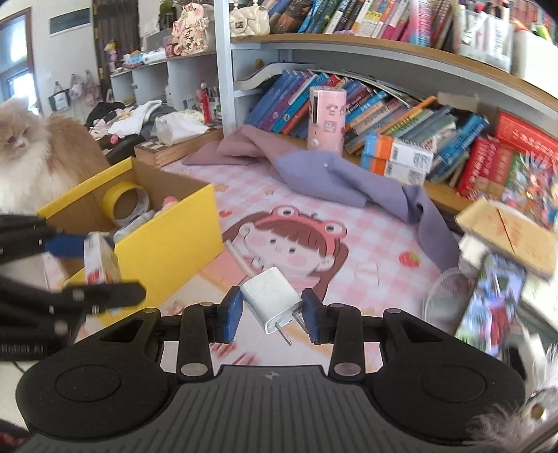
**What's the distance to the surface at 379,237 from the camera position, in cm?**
Approximately 42.0 centimetres

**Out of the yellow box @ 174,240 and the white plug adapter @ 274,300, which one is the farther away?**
The yellow box

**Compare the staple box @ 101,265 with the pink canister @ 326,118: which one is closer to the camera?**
The staple box

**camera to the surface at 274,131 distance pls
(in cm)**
Approximately 71.8 centimetres

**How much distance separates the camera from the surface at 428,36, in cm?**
Approximately 31.6 centimetres

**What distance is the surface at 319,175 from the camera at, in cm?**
Approximately 49.5 centimetres

